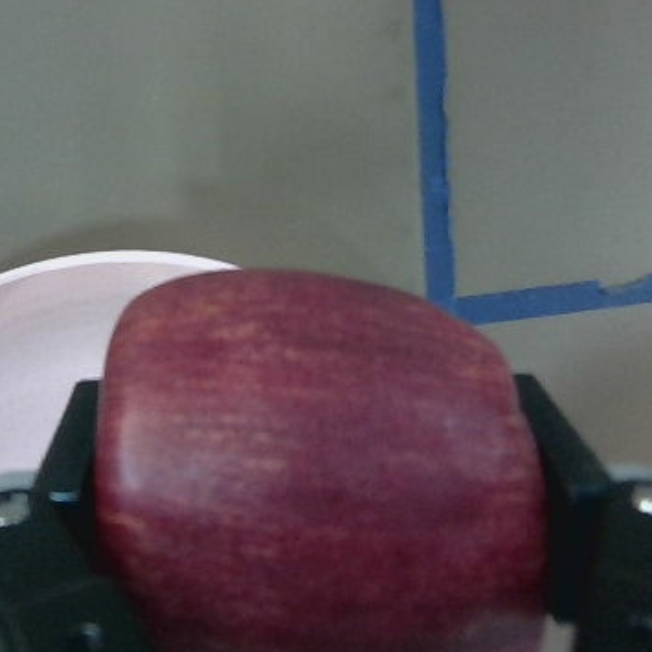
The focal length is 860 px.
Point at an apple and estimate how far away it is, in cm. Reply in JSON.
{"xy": [320, 474], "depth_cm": 11.6}
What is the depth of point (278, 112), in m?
0.266
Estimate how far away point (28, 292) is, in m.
0.243
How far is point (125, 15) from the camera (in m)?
0.258
